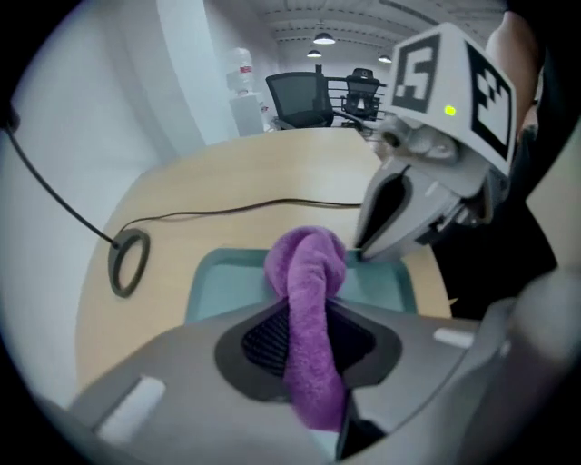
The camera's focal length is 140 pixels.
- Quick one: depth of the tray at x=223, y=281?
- 140 millimeters
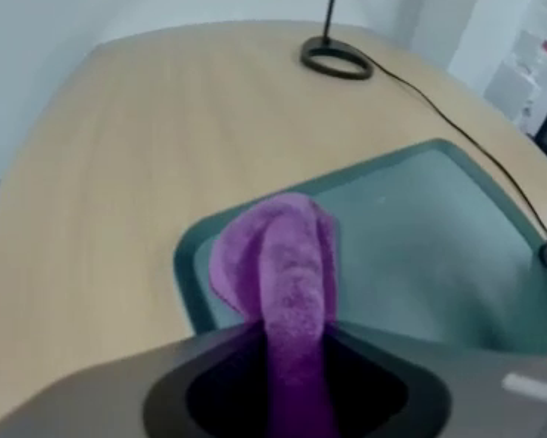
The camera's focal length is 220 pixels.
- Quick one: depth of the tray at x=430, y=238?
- 176 millimeters
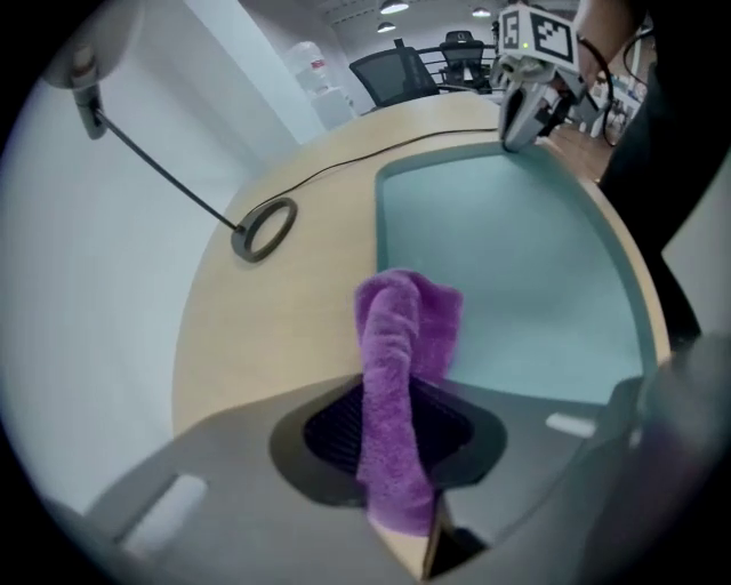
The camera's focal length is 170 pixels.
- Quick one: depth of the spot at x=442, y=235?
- 152 millimeters
